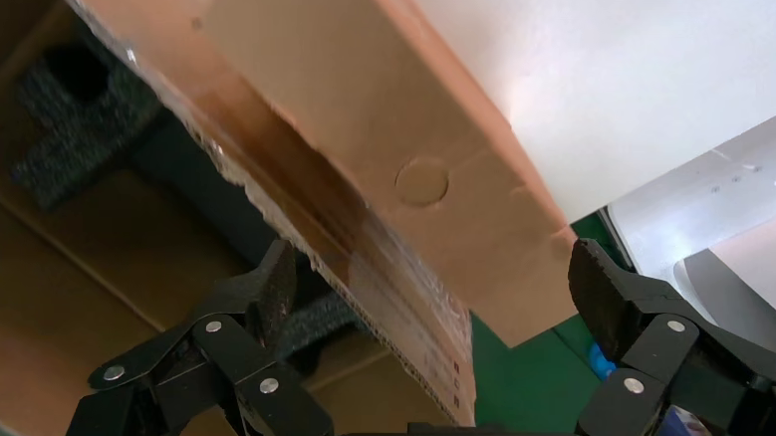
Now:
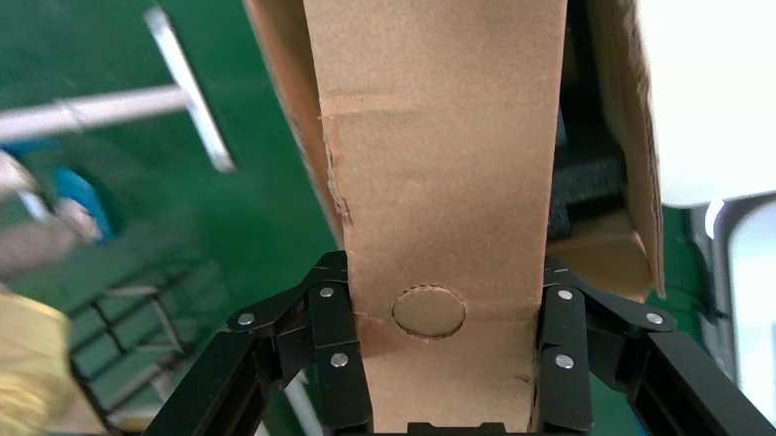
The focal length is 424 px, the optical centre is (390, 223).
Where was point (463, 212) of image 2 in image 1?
moved
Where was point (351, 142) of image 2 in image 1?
moved
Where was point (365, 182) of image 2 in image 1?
moved
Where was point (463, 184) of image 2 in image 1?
moved
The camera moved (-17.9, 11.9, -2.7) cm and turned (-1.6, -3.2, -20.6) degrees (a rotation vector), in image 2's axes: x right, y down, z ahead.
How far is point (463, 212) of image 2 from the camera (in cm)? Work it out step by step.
Same point in image 1: it moved, so can't triangulate
Depth by eye: about 10.9 cm
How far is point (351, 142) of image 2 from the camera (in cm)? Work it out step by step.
Same point in image 1: it moved, so can't triangulate
Depth by eye: about 10.5 cm
